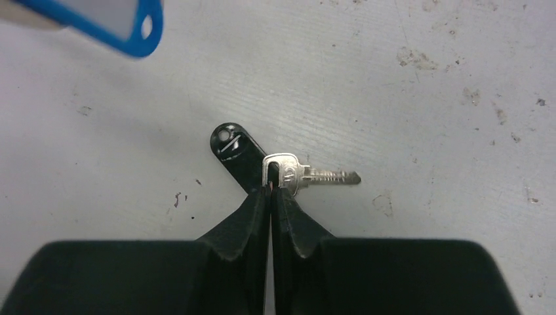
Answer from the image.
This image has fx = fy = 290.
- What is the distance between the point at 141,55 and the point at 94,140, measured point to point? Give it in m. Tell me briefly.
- Roughly 0.060 meters.
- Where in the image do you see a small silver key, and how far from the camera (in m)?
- 308,175, 0.155 meters
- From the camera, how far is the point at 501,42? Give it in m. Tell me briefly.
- Depth: 0.149 meters.
